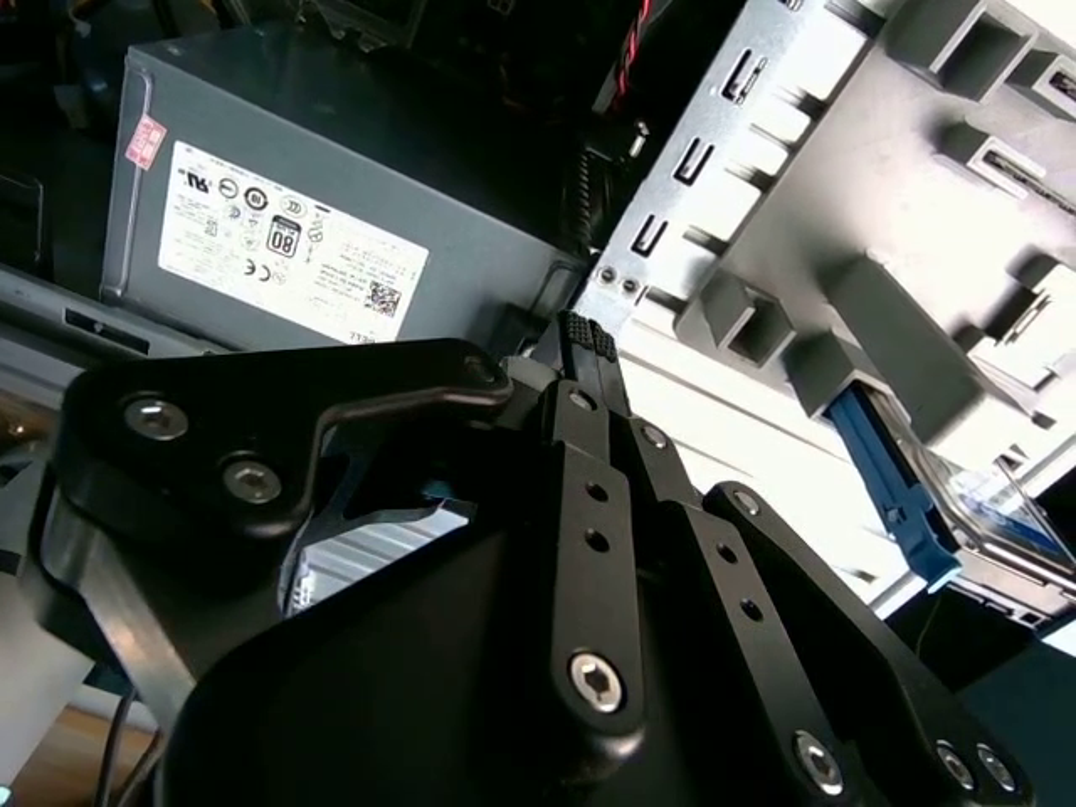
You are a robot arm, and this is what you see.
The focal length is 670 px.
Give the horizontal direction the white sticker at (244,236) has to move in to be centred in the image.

right

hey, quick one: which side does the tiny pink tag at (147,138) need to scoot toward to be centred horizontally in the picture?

right

